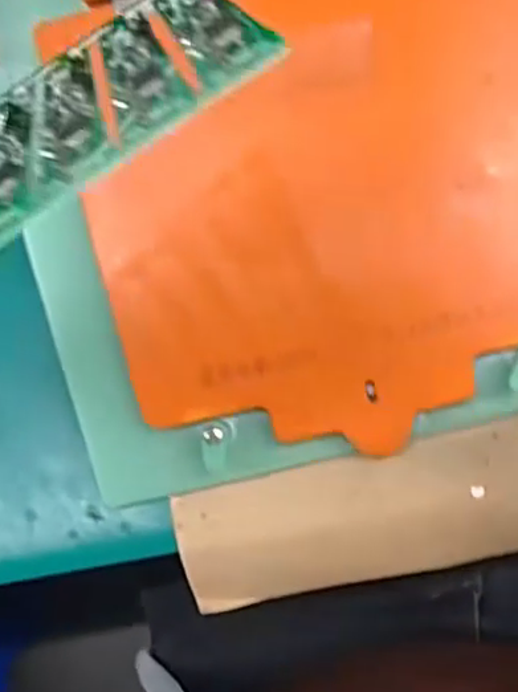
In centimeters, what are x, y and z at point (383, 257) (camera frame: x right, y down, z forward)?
(5.3, -3.5, 33.2)

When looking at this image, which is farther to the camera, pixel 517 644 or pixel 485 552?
pixel 517 644

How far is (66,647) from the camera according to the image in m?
1.037

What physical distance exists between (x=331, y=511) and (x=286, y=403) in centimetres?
5.5

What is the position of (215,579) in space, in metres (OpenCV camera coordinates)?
(-0.021, 0.111, 0.353)

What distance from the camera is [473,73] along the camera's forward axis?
32.8cm

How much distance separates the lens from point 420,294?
330 millimetres

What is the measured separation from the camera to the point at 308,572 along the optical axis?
1.158 ft

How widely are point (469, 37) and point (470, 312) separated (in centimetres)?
10.5

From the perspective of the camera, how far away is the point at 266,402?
33.6cm

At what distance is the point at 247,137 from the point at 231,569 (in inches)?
7.32

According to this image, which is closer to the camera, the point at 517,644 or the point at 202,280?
the point at 202,280

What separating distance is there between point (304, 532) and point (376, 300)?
110mm

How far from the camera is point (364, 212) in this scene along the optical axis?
33.2 cm

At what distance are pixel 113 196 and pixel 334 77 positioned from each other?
0.100m

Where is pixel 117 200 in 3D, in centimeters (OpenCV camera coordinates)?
(-5.4, -5.4, 33.7)

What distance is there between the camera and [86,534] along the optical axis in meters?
0.357

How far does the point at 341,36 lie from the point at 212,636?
39.5 cm

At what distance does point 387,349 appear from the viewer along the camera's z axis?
0.331 metres

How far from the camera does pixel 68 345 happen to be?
35.2cm
